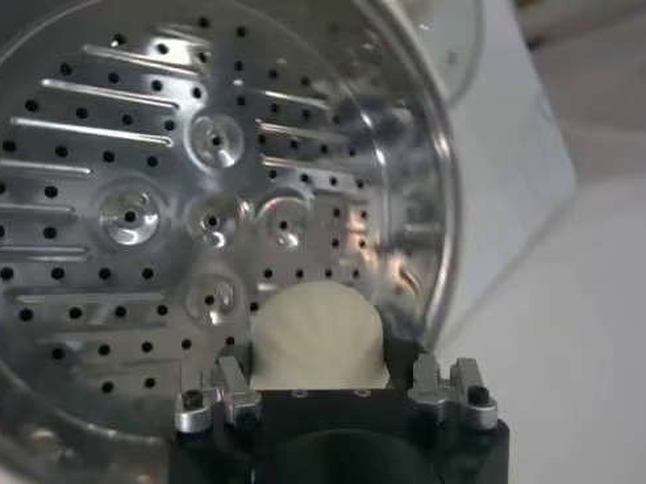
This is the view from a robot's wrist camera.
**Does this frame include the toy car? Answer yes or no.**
No.

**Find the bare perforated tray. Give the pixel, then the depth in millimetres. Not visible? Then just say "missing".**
140,209, 256 mm

